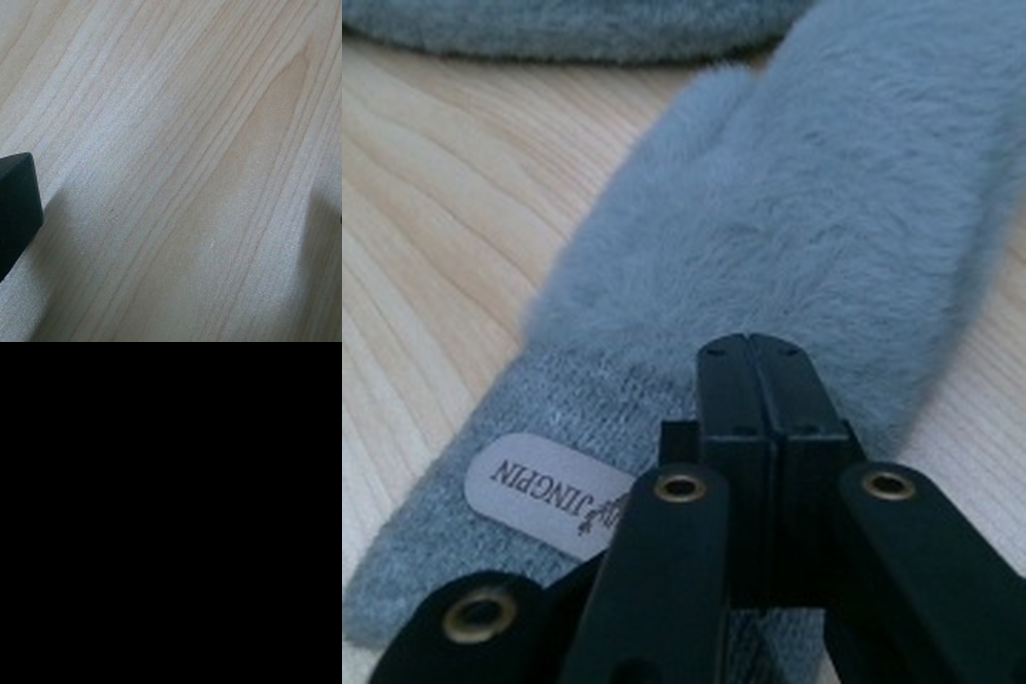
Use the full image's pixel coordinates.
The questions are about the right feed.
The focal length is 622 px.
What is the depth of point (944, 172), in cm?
15.3
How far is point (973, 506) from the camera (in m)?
0.14
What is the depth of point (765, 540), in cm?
7.7
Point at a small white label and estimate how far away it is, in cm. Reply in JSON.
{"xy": [548, 494], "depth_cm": 10.5}
